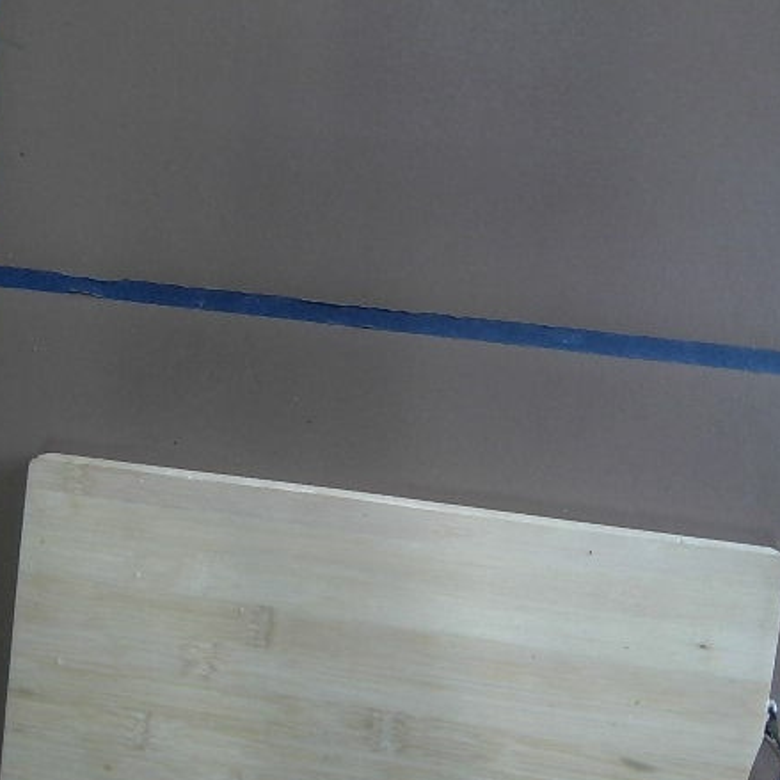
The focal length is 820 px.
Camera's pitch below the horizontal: 87°
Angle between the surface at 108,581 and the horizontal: 1°
